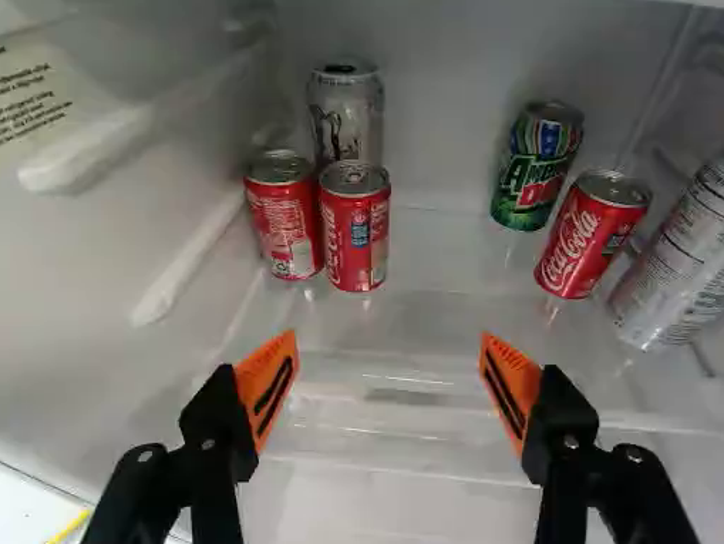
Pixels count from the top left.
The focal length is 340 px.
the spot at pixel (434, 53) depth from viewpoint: 13 in
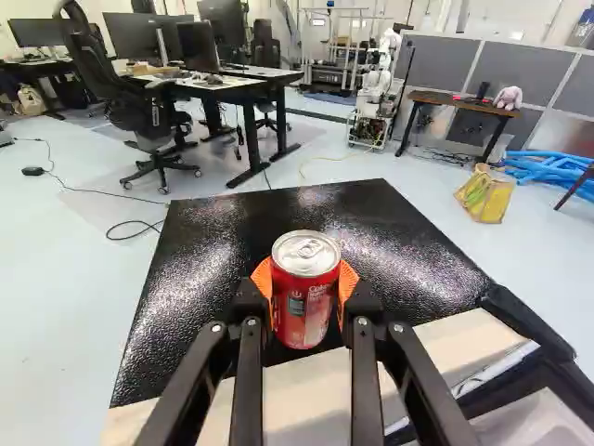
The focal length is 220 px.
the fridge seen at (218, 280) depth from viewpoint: 11 in
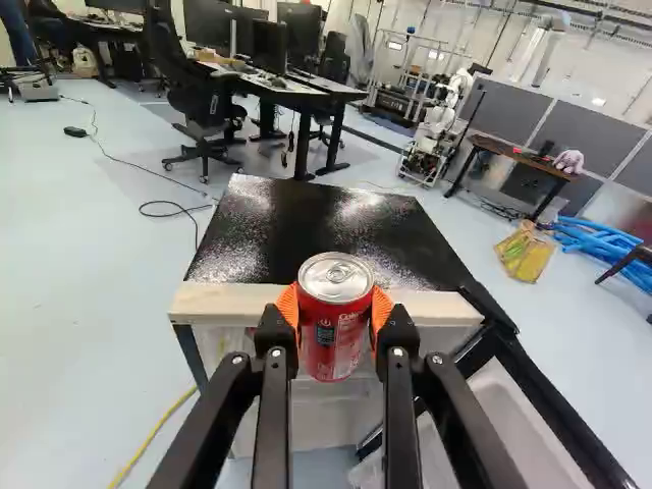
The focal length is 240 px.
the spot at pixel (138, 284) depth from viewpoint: 46 in
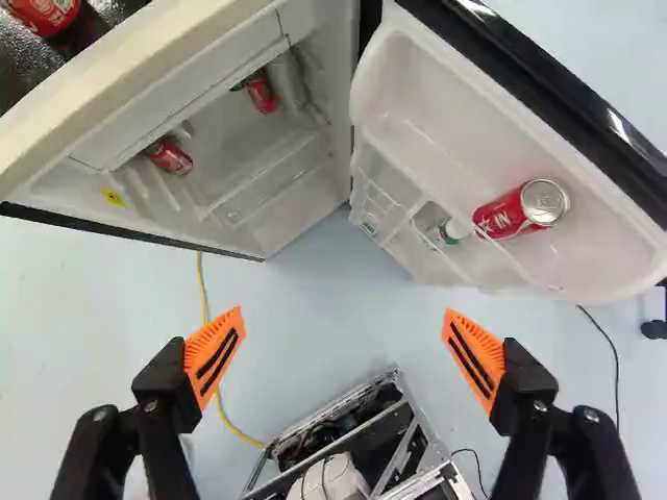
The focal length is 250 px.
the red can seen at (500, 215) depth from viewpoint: 12 in
